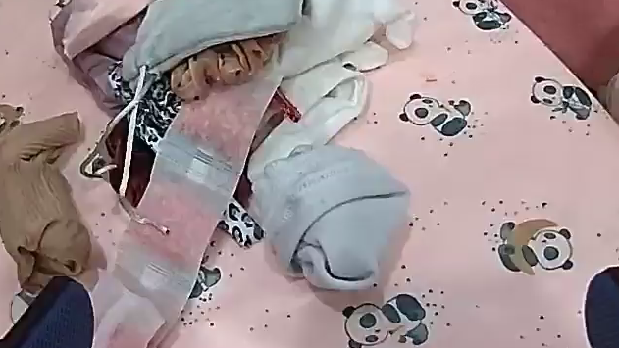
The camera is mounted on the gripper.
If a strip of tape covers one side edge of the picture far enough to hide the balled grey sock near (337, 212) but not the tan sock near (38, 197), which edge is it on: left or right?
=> Right
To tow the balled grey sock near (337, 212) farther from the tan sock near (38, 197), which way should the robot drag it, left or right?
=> Right
